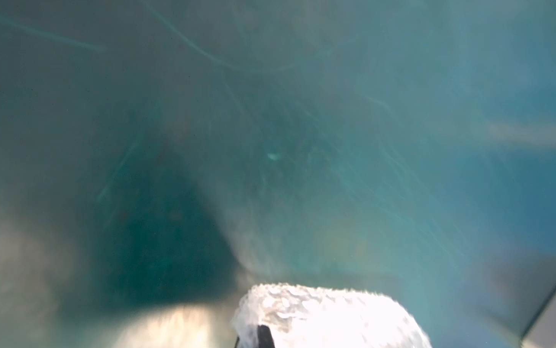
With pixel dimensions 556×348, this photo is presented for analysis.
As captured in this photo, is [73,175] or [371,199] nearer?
[73,175]

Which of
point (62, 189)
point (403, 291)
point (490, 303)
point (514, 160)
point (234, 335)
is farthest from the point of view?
point (490, 303)

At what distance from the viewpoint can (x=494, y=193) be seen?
184 mm

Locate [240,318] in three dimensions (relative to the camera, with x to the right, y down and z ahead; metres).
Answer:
(-0.016, 0.057, 0.106)

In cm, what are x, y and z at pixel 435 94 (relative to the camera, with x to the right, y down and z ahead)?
(7.4, -3.5, 12.9)

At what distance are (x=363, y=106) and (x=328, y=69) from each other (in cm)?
2.3

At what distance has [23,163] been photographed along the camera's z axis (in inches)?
2.39

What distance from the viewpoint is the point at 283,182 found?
101mm

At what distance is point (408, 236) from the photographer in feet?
0.494

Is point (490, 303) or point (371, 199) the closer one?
point (371, 199)

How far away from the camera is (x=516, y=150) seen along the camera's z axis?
7.16 inches

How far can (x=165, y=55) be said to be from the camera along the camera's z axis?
0.230 ft

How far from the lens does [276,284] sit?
4.49 inches

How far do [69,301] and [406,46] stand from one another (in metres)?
0.152

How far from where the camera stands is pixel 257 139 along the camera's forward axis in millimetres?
91

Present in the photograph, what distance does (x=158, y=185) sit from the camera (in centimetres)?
7.9

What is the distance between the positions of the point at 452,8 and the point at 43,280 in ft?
0.596

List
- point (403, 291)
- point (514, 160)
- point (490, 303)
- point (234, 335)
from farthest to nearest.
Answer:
1. point (490, 303)
2. point (514, 160)
3. point (403, 291)
4. point (234, 335)

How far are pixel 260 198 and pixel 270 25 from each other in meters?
0.056

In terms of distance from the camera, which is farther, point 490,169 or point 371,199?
point 490,169

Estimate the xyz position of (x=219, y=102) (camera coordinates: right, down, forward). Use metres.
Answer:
(-0.019, -0.021, 0.081)

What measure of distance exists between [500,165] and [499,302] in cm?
14.1

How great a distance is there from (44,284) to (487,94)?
0.211 metres
